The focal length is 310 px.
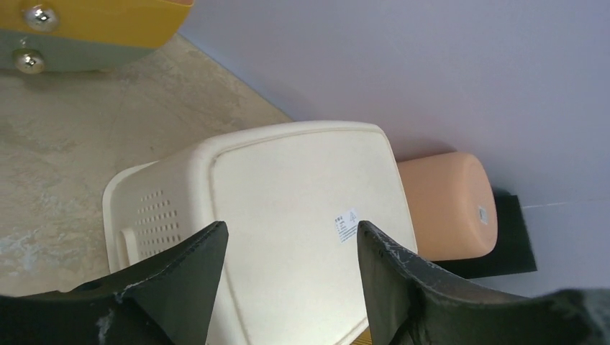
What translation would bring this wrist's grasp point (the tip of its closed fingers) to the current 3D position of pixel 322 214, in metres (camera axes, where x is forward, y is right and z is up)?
(0.187, 0.022, -0.018)

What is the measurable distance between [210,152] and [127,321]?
19.8 centimetres

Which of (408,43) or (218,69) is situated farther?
(218,69)

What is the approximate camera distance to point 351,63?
0.493 m

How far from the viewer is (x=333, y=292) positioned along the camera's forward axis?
323 mm

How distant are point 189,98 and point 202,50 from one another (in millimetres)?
95

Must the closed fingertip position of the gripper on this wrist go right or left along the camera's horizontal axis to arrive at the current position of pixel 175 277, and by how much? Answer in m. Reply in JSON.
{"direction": "left", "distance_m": 0.031}

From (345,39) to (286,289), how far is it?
0.359 metres

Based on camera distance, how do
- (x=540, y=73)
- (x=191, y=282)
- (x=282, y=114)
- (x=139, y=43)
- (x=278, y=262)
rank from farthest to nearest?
(x=282, y=114), (x=540, y=73), (x=139, y=43), (x=278, y=262), (x=191, y=282)

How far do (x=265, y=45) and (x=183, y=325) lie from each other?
18.17 inches

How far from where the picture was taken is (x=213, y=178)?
0.811ft

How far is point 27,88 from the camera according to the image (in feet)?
1.066

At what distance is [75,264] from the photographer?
325 mm

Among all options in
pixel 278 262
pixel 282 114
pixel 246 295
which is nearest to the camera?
pixel 246 295

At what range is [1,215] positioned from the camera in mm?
293

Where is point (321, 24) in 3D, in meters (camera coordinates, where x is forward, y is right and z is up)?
(0.439, 0.017, 0.215)

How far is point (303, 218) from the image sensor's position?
314 mm

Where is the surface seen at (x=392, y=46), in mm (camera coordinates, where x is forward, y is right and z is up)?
(457, 123, 192)

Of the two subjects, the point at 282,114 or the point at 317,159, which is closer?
the point at 317,159

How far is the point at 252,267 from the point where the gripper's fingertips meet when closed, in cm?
12.8

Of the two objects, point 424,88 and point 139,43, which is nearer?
point 139,43

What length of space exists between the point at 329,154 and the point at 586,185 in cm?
72.1

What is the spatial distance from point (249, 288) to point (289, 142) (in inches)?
5.74

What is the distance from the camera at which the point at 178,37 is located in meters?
0.468

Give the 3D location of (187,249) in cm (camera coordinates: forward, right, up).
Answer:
(10.3, -4.1, -2.4)

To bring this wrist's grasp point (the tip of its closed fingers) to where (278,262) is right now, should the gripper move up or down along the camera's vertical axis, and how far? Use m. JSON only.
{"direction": "down", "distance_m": 0.054}

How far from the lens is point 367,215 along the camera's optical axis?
39.9 cm
